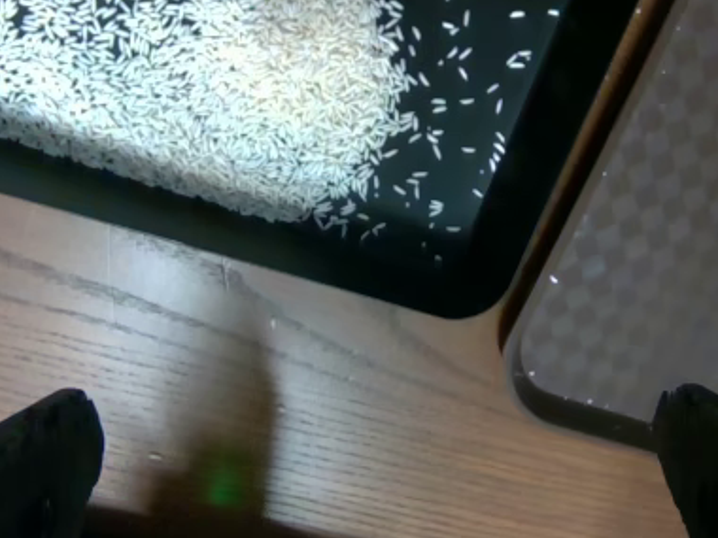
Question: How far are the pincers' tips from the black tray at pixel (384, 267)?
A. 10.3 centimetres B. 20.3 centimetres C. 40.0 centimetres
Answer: B

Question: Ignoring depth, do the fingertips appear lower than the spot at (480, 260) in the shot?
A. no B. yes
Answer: B

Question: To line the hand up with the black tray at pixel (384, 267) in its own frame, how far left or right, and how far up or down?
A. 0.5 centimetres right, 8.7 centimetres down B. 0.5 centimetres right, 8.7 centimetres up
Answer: A

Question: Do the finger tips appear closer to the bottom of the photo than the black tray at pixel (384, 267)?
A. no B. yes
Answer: B

